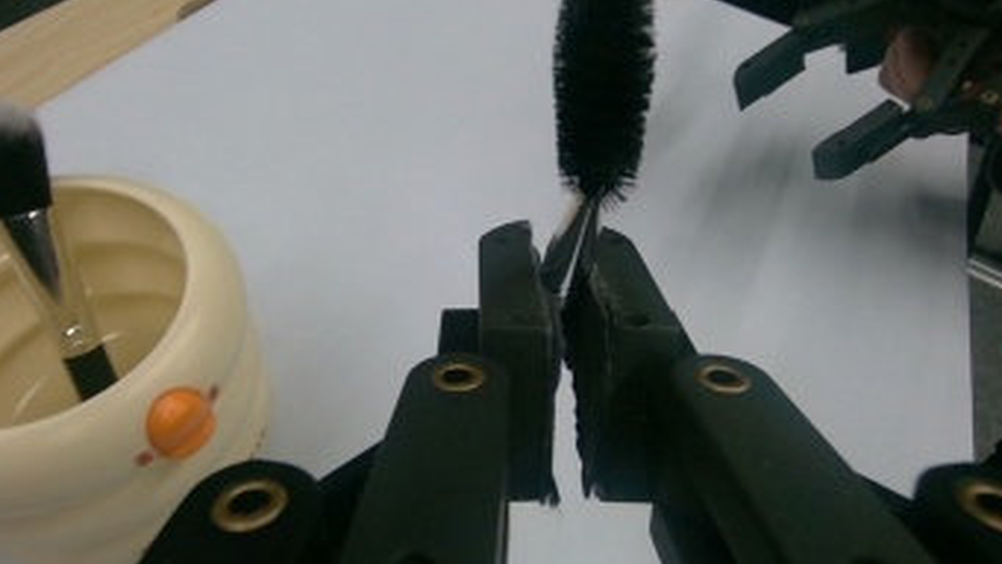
Question: Estimate the orange knob's real width, not how big it looks in the image.
Answer: 1.7 centimeters.

Question: If I drew a straight line from the orange knob at (180, 418) to the cup at (51, 474), how long would it be?
Answer: 3.0 centimeters.

Question: Guess how far the cup is from the lens.
Answer: 15.2 centimeters.

Question: Give me the range from the camera to the orange knob.
Answer: 16.5 centimeters.

